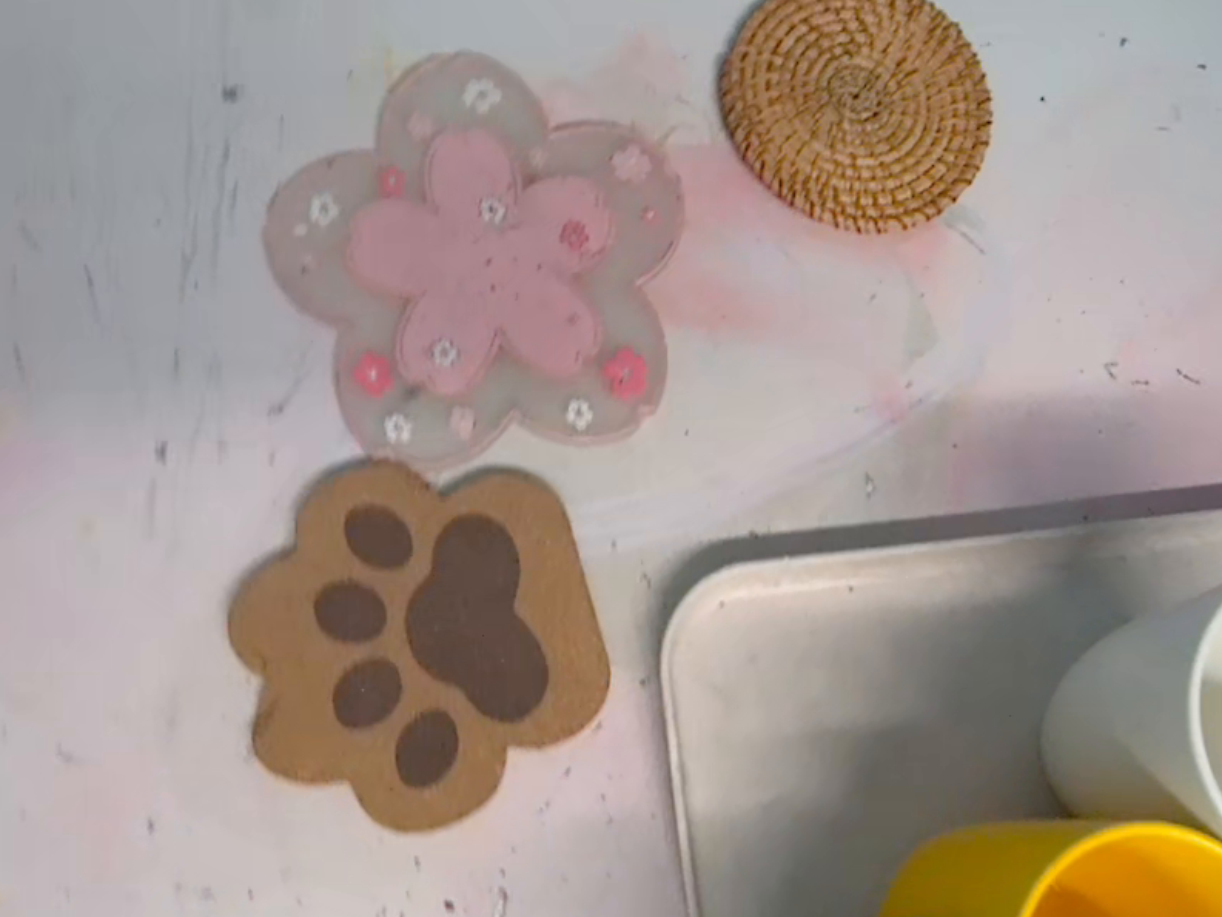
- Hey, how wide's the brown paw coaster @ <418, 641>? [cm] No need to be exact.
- 11cm
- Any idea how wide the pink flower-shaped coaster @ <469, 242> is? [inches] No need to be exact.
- 6in
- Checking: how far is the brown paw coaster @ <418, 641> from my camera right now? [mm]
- 353mm
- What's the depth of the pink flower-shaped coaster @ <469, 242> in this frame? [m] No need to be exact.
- 0.39m
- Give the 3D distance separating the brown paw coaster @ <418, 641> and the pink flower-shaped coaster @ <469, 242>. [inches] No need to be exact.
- 6in
